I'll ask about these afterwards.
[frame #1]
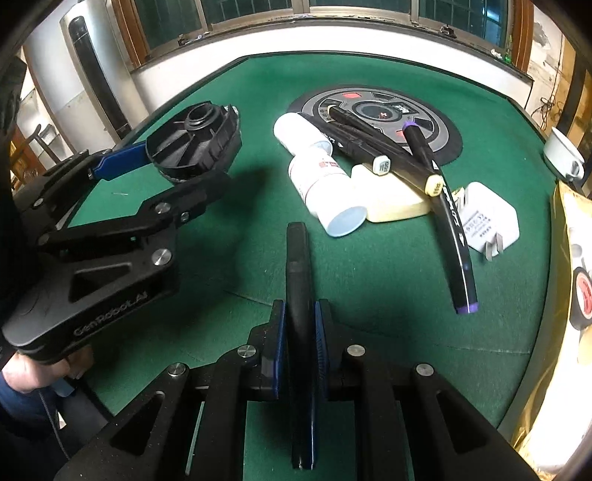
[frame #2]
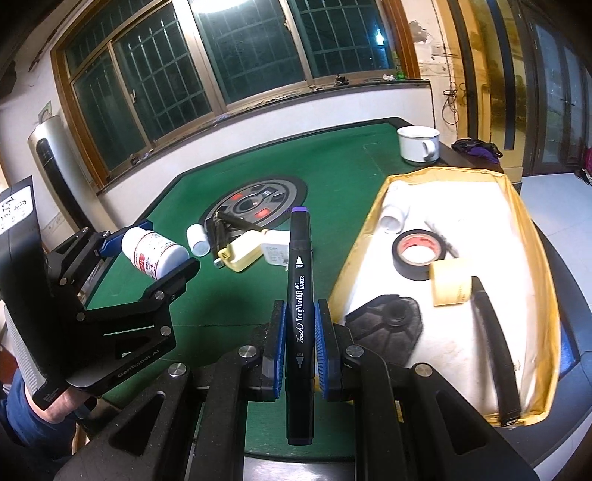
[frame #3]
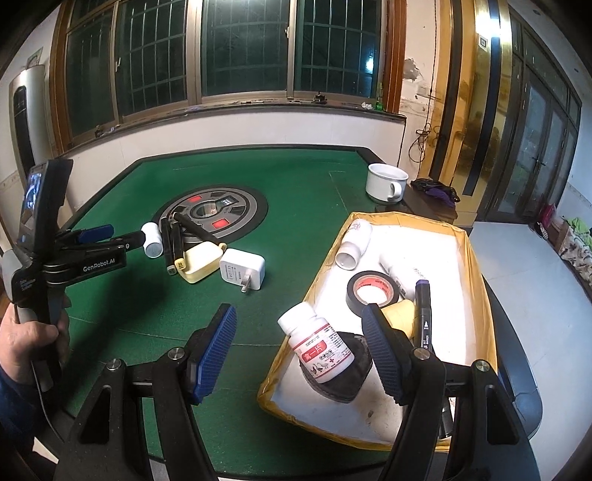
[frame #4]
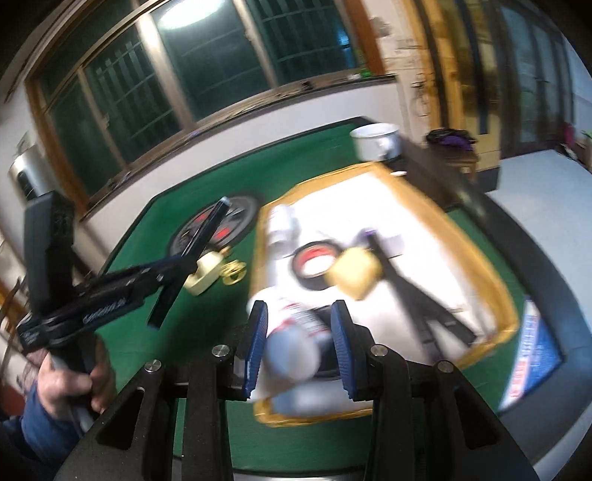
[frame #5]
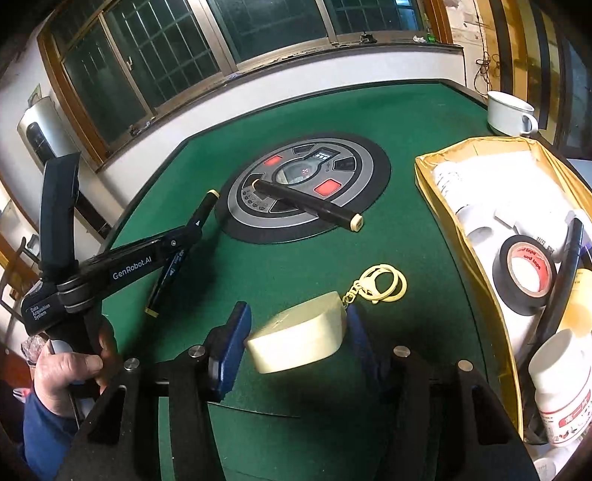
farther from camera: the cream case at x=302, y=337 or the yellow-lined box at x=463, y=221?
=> yellow-lined box
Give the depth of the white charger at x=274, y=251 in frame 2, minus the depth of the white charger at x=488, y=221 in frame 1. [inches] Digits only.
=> 6.1
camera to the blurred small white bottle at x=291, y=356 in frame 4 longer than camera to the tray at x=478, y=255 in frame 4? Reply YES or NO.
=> NO.
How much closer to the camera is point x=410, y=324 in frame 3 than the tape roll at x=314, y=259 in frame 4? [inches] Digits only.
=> 2.9
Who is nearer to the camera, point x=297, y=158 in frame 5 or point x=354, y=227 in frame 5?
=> point x=354, y=227 in frame 5
